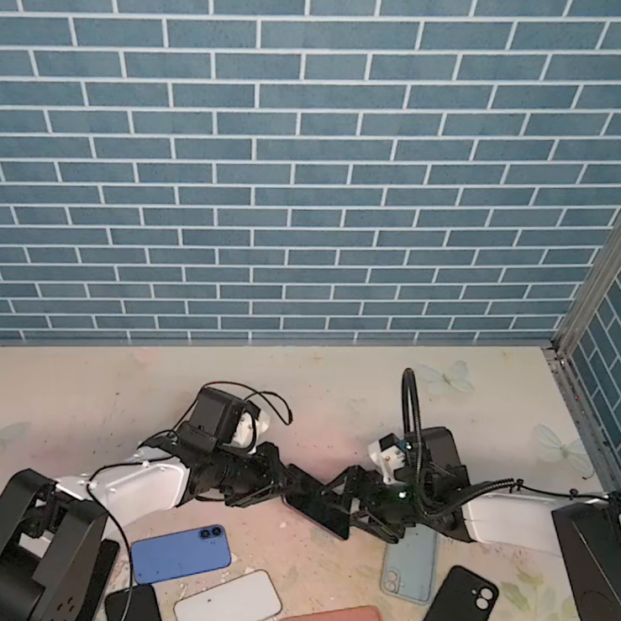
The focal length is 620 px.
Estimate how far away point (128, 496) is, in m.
0.599
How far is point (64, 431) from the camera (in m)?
1.103
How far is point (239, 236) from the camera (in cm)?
107.8
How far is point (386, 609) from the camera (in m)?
0.897
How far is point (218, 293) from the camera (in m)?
1.175
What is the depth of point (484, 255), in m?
1.115
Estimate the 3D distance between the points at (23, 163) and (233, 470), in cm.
59.6
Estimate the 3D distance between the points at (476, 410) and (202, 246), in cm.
58.9
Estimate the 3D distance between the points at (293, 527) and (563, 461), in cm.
49.4
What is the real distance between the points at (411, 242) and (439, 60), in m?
0.305
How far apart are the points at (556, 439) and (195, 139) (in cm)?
80.0
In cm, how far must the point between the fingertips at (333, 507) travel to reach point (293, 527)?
7.2
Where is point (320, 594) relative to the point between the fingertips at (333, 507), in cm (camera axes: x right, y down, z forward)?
-2.6, 11.9, -5.3
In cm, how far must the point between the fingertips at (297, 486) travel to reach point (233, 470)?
14.5
